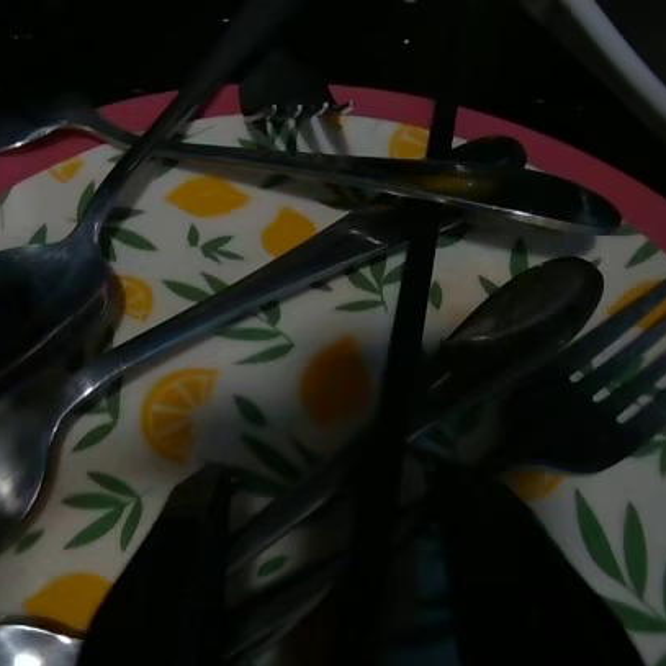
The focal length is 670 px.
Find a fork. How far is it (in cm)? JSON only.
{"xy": [578, 416], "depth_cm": 12.6}
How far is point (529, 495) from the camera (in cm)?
11.9
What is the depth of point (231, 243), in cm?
14.9
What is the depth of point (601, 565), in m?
0.115
